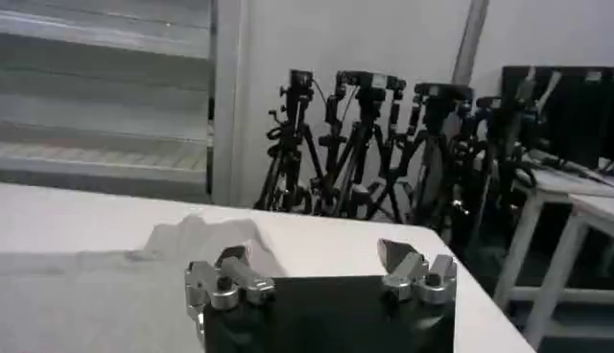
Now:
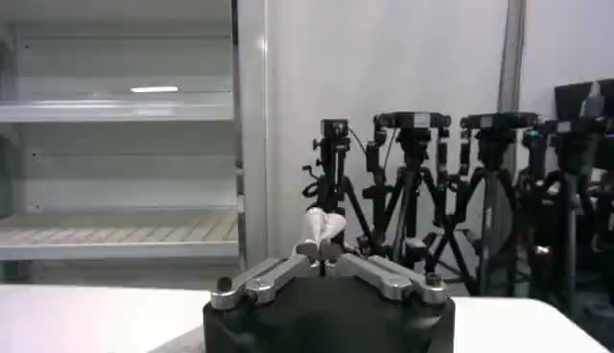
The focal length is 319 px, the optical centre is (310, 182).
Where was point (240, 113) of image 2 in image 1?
[215, 54]
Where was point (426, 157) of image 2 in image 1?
[378, 115]
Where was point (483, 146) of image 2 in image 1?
[428, 112]
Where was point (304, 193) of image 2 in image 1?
[268, 135]
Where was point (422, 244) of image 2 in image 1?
[366, 190]
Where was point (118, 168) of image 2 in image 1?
[86, 91]
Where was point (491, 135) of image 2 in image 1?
[436, 103]
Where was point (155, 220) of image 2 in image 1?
[125, 145]
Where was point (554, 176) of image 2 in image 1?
[480, 144]
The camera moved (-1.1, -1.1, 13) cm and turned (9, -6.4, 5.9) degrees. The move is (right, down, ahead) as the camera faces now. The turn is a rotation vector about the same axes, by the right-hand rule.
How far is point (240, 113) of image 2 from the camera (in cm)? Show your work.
Same point in image 1: (215, 54)
Lens distortion: small
With the camera's turn undone = (215, 54) rotated by (-9, 6.4, -5.9) degrees = (247, 119)
Shift in x = 247 - 240 = 7 px, too small to triangulate
Depth ≈ 70.2 cm
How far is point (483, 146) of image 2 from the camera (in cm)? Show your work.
Same point in image 1: (428, 112)
Lens distortion: small
With the camera's turn undone = (428, 112) rotated by (-9, 6.4, -5.9) degrees = (461, 147)
Shift in x = 461 - 483 = -22 px
Pixels from centre = 461 - 310 = 151 px
Depth = (focal length · move right - pixels from centre · move ahead) / shift = (319 · (-1.1) - 151 · 13) / (-22) = (-350.9 - 1963) / (-22) = -2313.9 / (-22) = 105.2 cm
